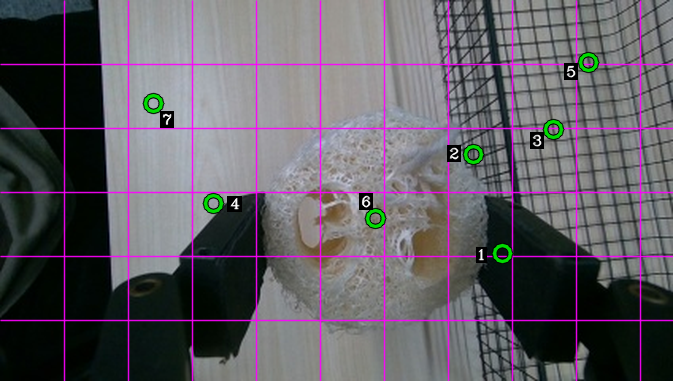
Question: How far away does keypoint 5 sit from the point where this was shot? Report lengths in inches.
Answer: Its depth is about 10.4 inches.

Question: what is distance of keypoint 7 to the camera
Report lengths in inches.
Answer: Keypoint 7 sits about 9.6 inches away.

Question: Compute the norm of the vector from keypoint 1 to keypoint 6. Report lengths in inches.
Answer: Somewhere around 1.3 inches.

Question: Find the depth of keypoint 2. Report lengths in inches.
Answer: I'd estimate 10.0 inches.

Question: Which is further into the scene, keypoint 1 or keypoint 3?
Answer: Keypoint 3 is more distant.

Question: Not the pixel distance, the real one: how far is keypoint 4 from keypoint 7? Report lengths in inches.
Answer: Close to 3.3 inches.

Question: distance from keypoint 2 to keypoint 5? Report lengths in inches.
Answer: Close to 4.7 inches.

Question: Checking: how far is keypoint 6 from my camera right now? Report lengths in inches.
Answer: It's roughly 3.2 inches from the lens.

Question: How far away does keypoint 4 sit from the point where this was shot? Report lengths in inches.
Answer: About 9.4 inches from the camera.

